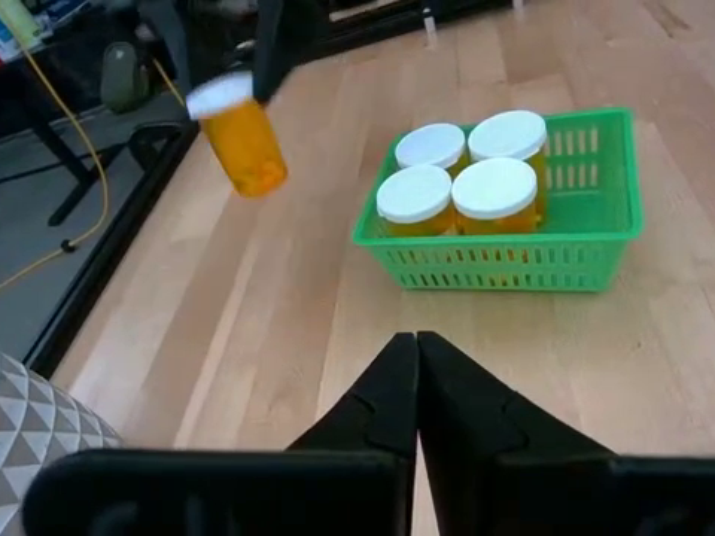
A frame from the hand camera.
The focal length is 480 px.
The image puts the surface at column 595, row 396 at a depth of 234 mm.
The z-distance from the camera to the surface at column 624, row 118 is 285 mm.
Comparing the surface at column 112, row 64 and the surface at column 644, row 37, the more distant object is the surface at column 112, row 64.
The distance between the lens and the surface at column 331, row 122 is 524 mm.
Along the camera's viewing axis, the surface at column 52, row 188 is 2924 mm out.
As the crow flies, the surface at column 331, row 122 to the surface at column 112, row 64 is 3340 mm.
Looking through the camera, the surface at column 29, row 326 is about 1940 mm away.
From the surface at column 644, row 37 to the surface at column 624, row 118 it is 224 mm.
